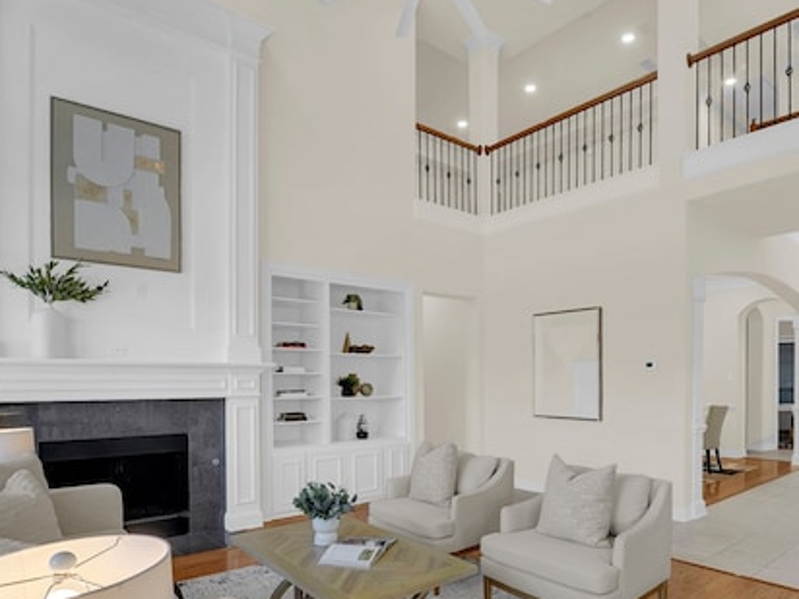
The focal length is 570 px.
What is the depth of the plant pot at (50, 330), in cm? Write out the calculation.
Opposite edges: (50, 304), (50, 358)
Actual size ≈ 39.3 cm
Size in the image = 358 - 304 = 54 px
Distance = focal length · actual size / size in the image = 570 · 39.3 / 54 = 414.8 cm
